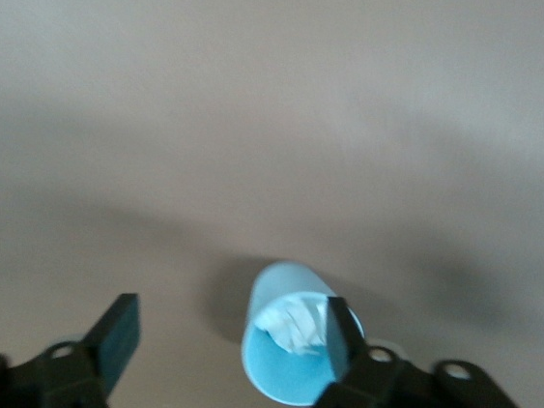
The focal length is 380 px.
Which way and how far, horizontally and vertically, to line the fingers up with the bright cup?
Needs 3.5 centimetres to the right and 7.2 centimetres down to point at the bright cup.
